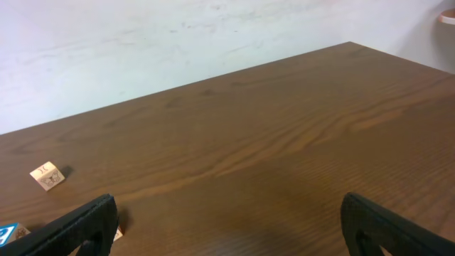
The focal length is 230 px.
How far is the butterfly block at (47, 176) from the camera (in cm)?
35.5
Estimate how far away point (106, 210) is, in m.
0.09
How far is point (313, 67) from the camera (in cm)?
57.5
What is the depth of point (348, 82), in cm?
48.6
